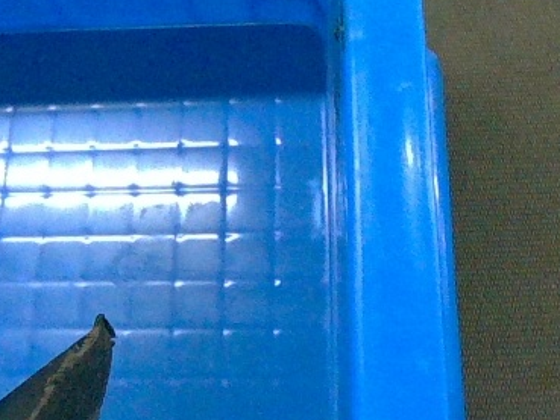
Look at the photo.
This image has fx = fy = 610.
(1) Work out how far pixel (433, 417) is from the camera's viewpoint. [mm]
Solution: Roughly 83 mm
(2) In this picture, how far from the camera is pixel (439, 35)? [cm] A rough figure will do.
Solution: Roughly 30 cm
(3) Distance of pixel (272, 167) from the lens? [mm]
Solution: Roughly 273 mm
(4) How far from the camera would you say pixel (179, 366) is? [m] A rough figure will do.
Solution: Roughly 0.25 m
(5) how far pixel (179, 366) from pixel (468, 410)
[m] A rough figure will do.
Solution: Roughly 0.12 m
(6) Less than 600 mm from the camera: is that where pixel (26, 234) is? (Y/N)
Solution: Y
